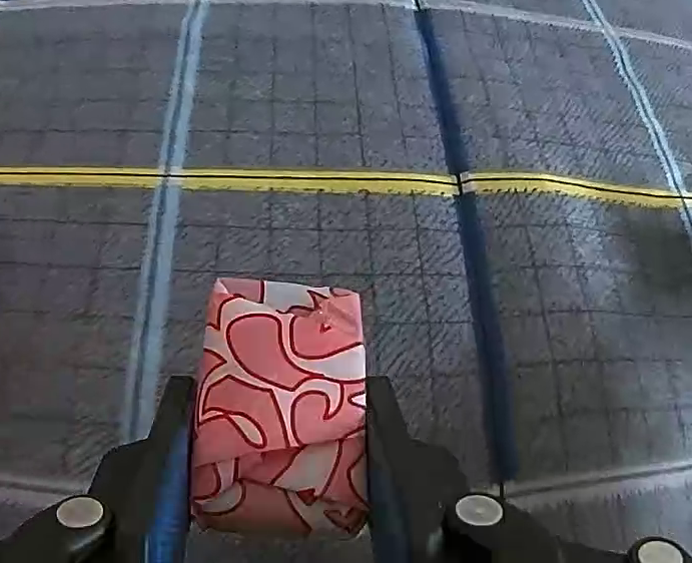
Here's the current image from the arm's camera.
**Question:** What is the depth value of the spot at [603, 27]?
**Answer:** I'd estimate 28.4 cm.

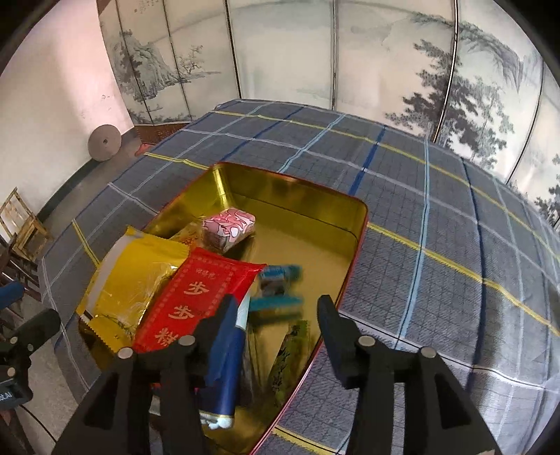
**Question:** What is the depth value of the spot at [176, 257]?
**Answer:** I'd estimate 15.1 cm.

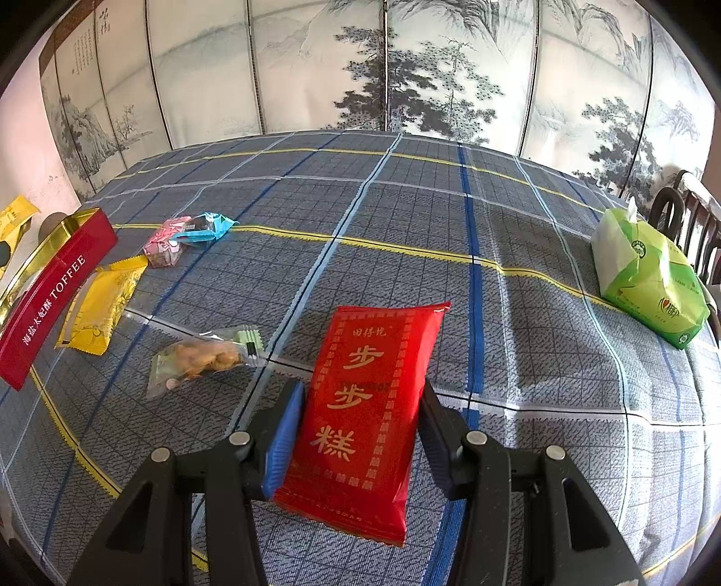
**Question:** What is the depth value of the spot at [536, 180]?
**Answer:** I'd estimate 31.0 cm.

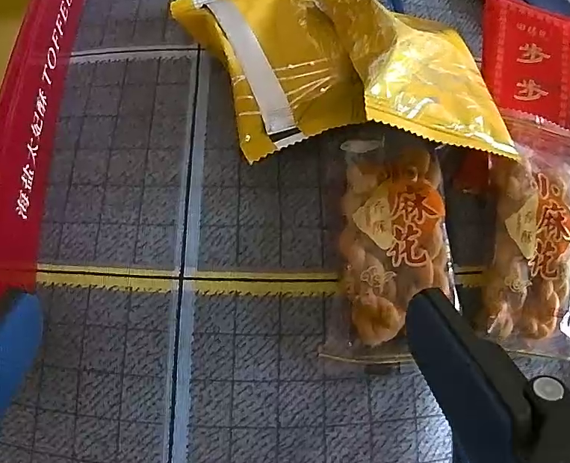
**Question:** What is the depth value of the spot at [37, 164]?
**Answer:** I'd estimate 16.3 cm.

